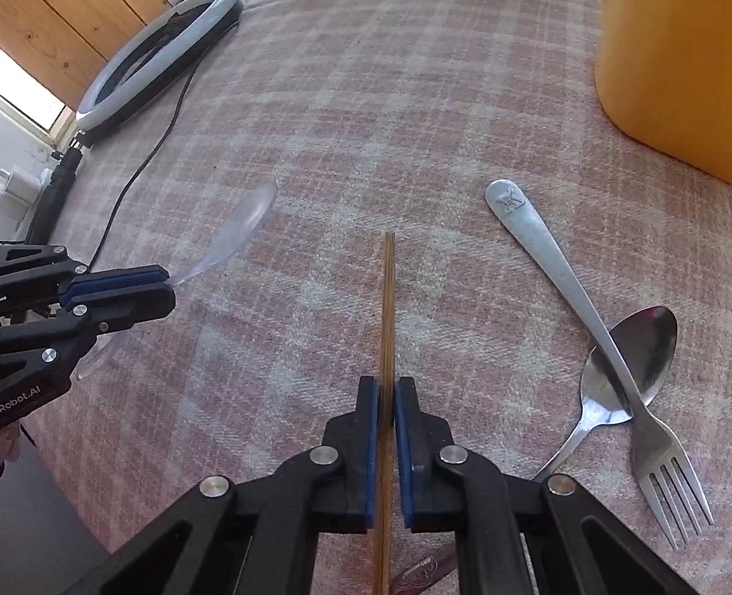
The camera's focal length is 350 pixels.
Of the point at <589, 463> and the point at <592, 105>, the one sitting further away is the point at <592, 105>.
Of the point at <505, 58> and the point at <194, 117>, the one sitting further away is the point at <194, 117>.
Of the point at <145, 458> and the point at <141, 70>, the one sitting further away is the point at <141, 70>.
